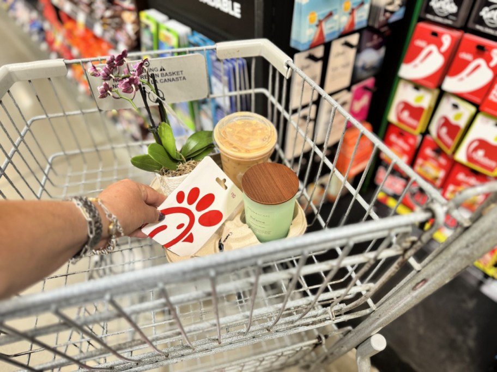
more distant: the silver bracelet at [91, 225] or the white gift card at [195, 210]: the white gift card
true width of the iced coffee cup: 4 inches
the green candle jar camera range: 21 inches
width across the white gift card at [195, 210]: 3 inches
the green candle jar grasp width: 3 inches
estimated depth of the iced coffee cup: 24 inches
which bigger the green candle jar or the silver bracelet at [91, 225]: the green candle jar
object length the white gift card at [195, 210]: 5 inches
